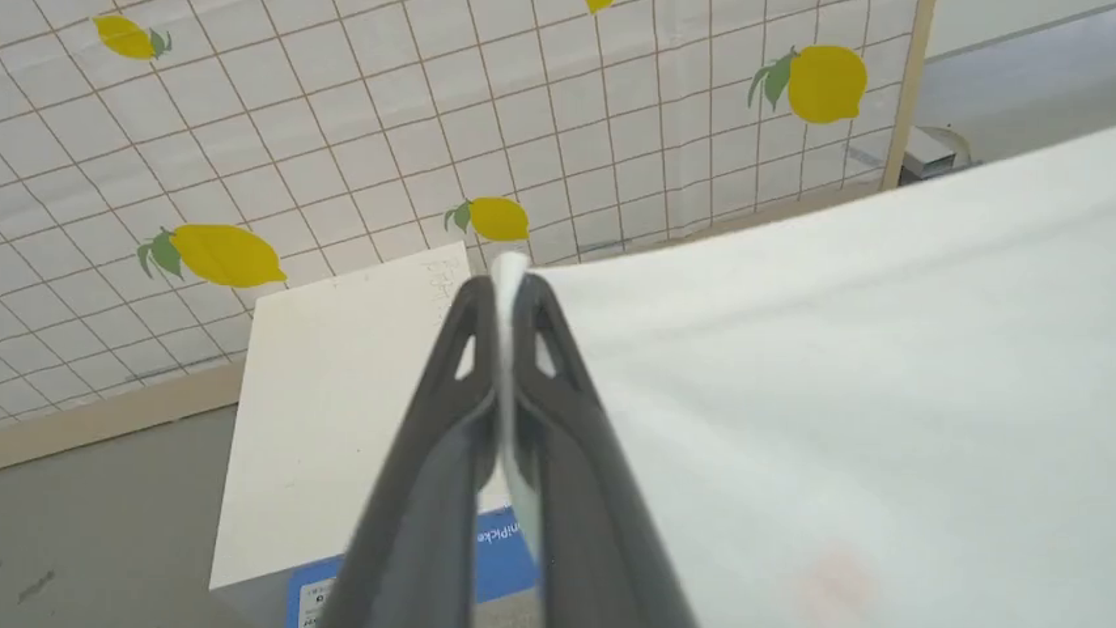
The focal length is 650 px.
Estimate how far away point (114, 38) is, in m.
0.484
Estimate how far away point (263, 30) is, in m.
0.499
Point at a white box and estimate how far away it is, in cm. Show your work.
Pixel: (352, 419)
Endpoints: (228, 603), (373, 268)
Apparent size = √((373 - 228)² + (603 - 268)²) = 365 px
Physical size ≈ 31.4 cm
Depth = focal length × physical size / apparent size = 650 × 31.4 / 365 = 55.9 cm
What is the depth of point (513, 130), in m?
0.590
